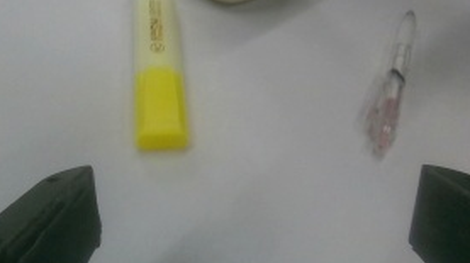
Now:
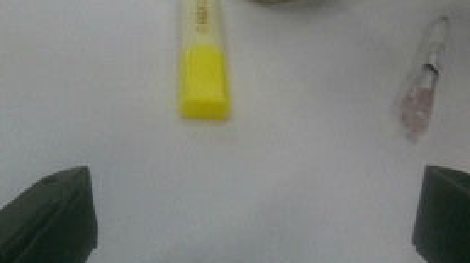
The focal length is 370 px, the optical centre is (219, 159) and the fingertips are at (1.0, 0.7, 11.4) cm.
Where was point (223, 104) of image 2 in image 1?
[180, 136]
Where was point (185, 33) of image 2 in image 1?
[139, 51]
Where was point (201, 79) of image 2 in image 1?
[157, 109]
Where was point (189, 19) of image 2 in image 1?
[142, 35]
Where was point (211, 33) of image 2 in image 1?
[166, 50]
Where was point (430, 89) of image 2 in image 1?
[396, 98]
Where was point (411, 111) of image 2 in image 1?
[377, 124]
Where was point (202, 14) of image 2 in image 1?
[157, 28]
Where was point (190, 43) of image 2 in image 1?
[145, 64]
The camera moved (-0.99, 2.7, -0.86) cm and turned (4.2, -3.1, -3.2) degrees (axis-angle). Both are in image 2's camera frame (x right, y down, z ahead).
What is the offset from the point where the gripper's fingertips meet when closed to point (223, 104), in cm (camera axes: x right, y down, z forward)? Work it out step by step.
In image 1: (180, 136)
Lens distortion: small
With the camera's turn undone = (180, 136) rotated by (-4.2, 3.1, 3.2) degrees = (201, 162)
Parallax in y = 162 - 104 = 58 px
Pixels from centre = 162 - 159 = 3 px
Depth = (focal length * move down - pixels from centre * move ahead) / parallax = (370 * 2.7 - 3 * (-0.86)) / 58 = (999 - (-2.58)) / 58 = 1001.58 / 58 = 17.3 cm
Right of the camera = (x - centre x) * depth / focal length = (223 - 219) * 17.3 / 370 = 0.2 cm
Down from the camera = (y - centre y) * depth / focal length = (104 - 159) * 17.3 / 370 = -2.6 cm
Offset = (right, down, depth) - fingertips = (0.2, -2.6, 17.3) - (1.0, 0.7, 11.4) = (-0.8, -3.3, 5.9) cm
Between the fingers? no
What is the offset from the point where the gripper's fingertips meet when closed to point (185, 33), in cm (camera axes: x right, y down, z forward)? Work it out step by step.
In image 1: (139, 51)
Lens distortion: small
With the camera's turn undone = (139, 51) rotated by (-4.2, 3.1, 3.2) degrees = (166, 77)
Parallax in y = 77 - 33 = 44 px
Pixels from centre = 77 - 159 = -82 px
Depth = (focal length * move down - pixels from centre * move ahead) / parallax = (370 * 2.7 - (-82) * (-0.86)) / 44 = (999 - 70.52) / 44 = 928.48 / 44 = 21.1 cm
Right of the camera = (x - centre x) * depth / focal length = (185 - 219) * 21.1 / 370 = -1.9 cm
Down from the camera = (y - centre y) * depth / focal length = (33 - 159) * 21.1 / 370 = -7.2 cm
Offset = (right, down, depth) - fingertips = (-1.9, -7.2, 21.1) - (1.0, 0.7, 11.4) = (-2.9, -7.9, 9.7) cm
Between the fingers? no
